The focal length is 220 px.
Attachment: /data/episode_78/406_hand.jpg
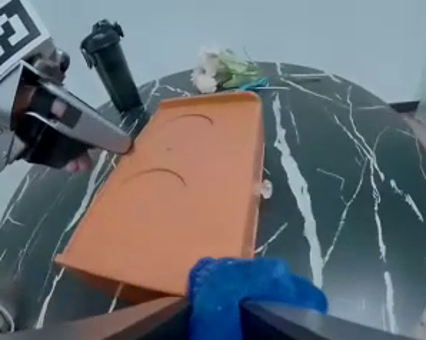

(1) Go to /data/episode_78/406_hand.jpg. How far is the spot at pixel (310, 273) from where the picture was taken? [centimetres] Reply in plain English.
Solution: About 17 cm from the camera.
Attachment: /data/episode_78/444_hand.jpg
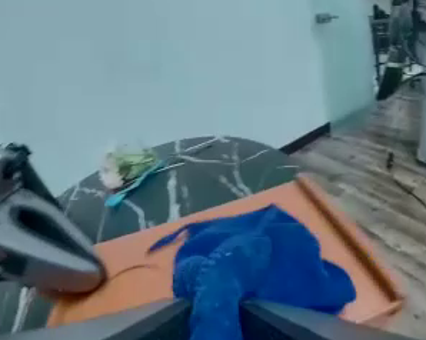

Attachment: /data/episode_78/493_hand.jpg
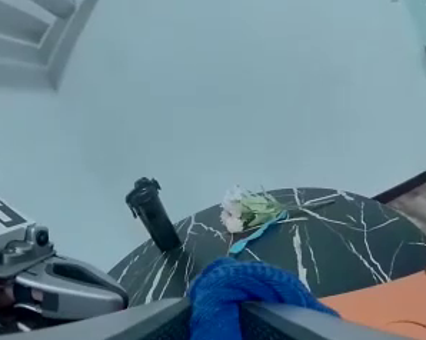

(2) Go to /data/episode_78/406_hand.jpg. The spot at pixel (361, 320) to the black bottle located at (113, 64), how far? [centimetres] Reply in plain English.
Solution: Around 61 cm.
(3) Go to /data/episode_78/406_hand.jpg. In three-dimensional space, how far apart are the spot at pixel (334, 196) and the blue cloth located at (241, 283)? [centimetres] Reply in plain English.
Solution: It comes to 18 cm.
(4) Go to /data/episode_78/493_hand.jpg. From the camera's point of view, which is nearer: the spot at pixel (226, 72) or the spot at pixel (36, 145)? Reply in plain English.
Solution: The spot at pixel (36, 145), it seems.
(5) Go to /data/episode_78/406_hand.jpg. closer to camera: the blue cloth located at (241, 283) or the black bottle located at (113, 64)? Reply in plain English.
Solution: The blue cloth is in front.
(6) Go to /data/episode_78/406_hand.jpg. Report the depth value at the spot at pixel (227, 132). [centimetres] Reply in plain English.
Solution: Somewhere near 23 cm.
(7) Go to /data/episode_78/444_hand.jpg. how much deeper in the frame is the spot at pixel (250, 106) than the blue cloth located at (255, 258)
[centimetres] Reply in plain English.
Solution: 138 cm, approximately.
